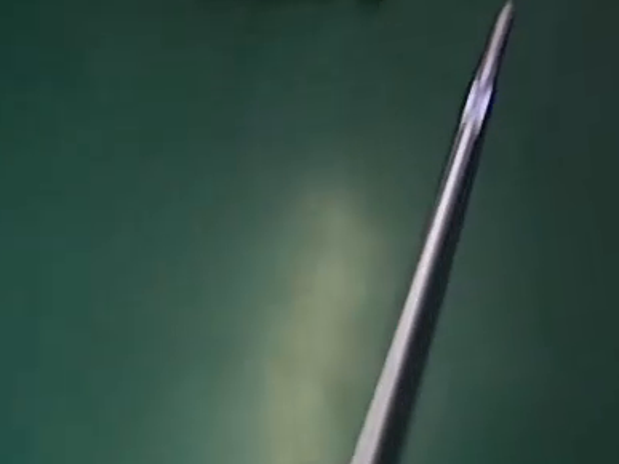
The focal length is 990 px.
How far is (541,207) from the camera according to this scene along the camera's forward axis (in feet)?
1.467

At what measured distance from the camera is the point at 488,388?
0.457 meters

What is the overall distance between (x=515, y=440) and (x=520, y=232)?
0.095 meters

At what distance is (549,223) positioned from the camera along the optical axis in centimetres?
44.8

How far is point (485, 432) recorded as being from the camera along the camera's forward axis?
456 millimetres

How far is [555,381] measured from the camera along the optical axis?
45.5 cm

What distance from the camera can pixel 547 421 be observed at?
0.457 metres

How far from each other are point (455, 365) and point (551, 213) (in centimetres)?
8.1

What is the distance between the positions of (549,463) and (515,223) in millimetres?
110

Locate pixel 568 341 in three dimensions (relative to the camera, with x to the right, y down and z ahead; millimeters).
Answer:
(117, 49, 453)

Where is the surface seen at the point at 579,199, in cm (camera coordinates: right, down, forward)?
(12.0, -1.5, 44.6)

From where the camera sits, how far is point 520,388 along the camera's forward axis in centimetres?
45.7

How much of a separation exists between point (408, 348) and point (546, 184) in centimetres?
16.9

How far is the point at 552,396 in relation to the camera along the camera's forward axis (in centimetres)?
45.6

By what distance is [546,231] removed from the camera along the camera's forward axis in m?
0.449

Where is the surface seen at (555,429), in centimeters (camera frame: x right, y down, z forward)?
(11.2, 9.0, 45.7)
